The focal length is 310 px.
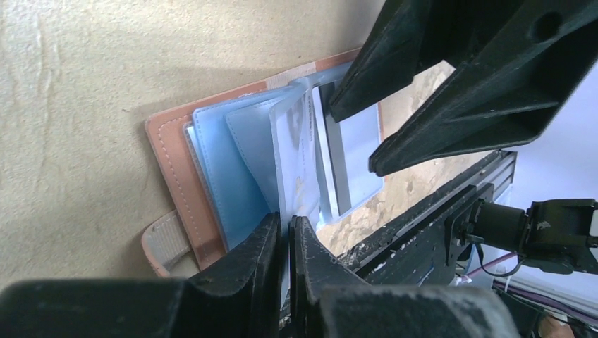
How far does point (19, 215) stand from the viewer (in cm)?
9.6

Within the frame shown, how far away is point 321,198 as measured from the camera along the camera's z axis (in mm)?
186

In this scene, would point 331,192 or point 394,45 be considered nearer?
point 394,45

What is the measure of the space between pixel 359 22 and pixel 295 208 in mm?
138

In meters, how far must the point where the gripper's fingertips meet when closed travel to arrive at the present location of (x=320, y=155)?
0.048

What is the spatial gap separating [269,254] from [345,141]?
4.42 inches

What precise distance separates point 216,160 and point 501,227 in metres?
0.432

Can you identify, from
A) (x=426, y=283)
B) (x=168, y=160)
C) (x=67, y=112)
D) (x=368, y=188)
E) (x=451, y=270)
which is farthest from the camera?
(x=451, y=270)

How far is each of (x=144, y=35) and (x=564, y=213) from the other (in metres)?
0.474

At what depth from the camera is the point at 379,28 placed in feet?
0.488

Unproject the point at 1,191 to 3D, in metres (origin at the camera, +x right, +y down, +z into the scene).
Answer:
(-0.092, 0.006, 0.092)

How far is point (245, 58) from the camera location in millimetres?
144

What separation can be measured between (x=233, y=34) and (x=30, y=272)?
0.390ft

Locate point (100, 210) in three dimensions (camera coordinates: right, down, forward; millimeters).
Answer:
(-75, 15, 111)

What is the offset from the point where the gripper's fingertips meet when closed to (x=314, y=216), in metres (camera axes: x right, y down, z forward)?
(0.014, 0.002, 0.029)

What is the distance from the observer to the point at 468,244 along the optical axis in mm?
450

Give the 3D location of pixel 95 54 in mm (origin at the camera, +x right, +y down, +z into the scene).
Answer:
(-71, -39, 102)

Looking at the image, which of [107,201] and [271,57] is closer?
[107,201]

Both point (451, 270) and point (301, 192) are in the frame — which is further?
point (451, 270)

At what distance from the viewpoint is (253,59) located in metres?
0.148

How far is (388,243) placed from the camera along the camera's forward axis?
0.964 feet

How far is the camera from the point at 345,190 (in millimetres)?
200

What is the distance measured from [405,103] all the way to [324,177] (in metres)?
0.131

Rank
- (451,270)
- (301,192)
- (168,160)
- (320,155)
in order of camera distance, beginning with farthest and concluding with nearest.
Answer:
(451,270), (320,155), (301,192), (168,160)

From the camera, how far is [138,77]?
113 mm

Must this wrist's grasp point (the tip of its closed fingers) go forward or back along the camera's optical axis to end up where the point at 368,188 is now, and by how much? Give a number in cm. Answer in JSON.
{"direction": "forward", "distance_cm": 7.2}

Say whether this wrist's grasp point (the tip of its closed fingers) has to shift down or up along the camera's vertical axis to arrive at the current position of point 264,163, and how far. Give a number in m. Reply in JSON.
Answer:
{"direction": "up", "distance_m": 0.028}
